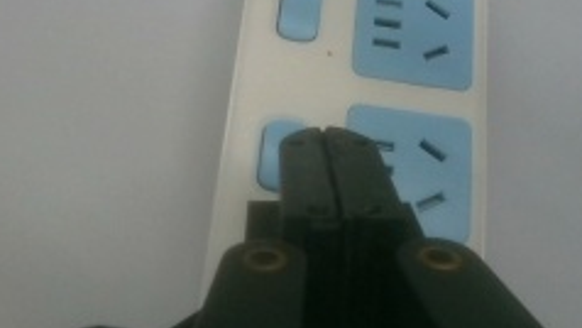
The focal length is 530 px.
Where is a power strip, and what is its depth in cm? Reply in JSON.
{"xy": [360, 47], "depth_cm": 14.8}
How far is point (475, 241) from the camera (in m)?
0.137
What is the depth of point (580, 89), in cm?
18.7
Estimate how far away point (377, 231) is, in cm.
8.0
